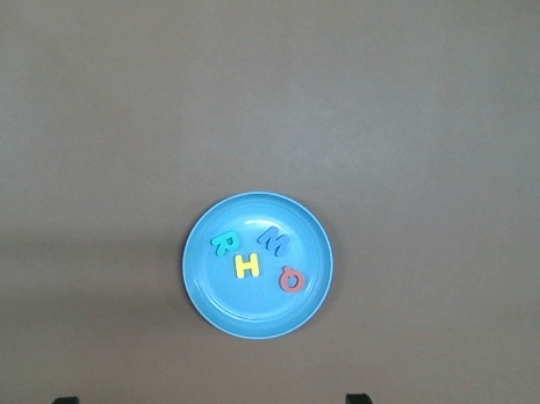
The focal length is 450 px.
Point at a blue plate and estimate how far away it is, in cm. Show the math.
Position in the image: (258, 265)
Opposite edges: (182, 265), (332, 265)
Apparent size = 332 − 182 = 150 px
Physical size ≈ 19.9 cm
Depth = focal length × physical size ÷ apparent size = 450 × 19.9 ÷ 150 = 59.7 cm
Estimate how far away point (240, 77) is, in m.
0.588
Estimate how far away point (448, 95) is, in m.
0.595
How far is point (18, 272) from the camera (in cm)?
61.3
